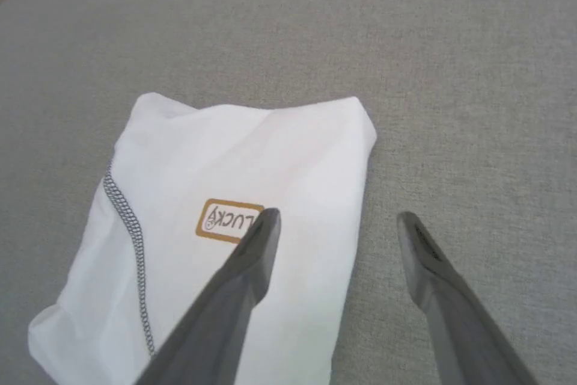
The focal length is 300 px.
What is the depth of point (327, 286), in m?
0.15
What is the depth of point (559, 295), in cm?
14.4
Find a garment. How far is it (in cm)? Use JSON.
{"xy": [216, 162], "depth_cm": 18.0}
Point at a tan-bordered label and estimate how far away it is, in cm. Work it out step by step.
Position in the image: (229, 216)
Opposite edges: (225, 240), (233, 202)
Apparent span = √((233 − 225)² + (240 − 202)²) = 39 px
True span ≈ 2.2 cm
Distance = focal length × true span / apparent span = 300 × 2.2 / 39 = 16.9 cm
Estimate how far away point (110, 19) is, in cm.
30.2
